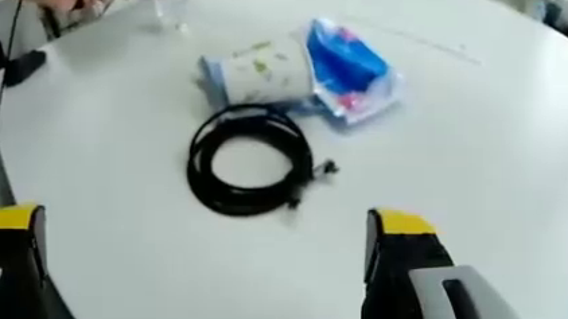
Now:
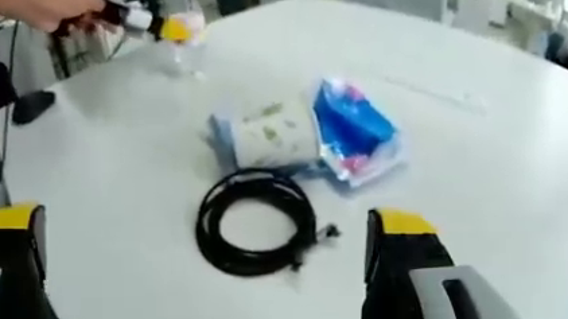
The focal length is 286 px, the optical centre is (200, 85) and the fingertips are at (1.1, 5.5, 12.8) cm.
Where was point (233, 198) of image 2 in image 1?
[225, 137]
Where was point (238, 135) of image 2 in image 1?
[228, 71]
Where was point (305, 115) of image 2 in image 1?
[297, 51]
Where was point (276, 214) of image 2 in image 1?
[271, 151]
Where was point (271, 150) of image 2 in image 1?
[261, 84]
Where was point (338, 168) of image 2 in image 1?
[333, 105]
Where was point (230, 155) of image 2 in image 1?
[221, 94]
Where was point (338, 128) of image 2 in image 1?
[332, 66]
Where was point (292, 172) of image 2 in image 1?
[286, 109]
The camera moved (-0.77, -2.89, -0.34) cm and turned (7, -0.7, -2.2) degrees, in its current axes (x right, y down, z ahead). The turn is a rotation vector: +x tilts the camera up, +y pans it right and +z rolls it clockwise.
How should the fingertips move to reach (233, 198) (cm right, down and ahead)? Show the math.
In image 1: (225, 137)
Lens distortion: too large to triangulate
Depth ~ 26.1 cm
Right of the camera ~ 3.2 cm
Down from the camera ~ 10.9 cm
Offset = (right, down, depth) - fingertips = (3.2, 10.9, 26.1) - (1.1, 5.5, 12.8) = (2.1, 5.4, 13.3) cm
Between the fingers? no
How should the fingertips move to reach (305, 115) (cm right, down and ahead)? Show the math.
In image 1: (297, 51)
Lens distortion: too large to triangulate
Depth ~ 26.0 cm
Right of the camera ~ 10.0 cm
Down from the camera ~ 2.8 cm
Offset = (right, down, depth) - fingertips = (10.0, 2.8, 26.0) - (1.1, 5.5, 12.8) = (8.9, -2.7, 13.2) cm
Between the fingers? no
